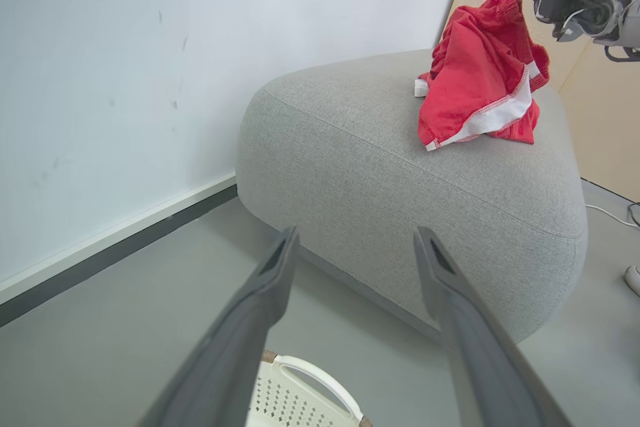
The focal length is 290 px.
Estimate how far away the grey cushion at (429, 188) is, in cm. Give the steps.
True size ≈ 51.7 cm
Opposite edges: (241, 129), (586, 237)
Size in pixels = √((586 - 241)² + (237 - 129)²) = 362 px
Distance = focal length × true size / size in pixels = 290 × 51.7 / 362 = 41.4 cm
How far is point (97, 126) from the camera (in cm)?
38.7
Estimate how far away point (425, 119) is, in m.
0.363
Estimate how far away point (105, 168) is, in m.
0.424
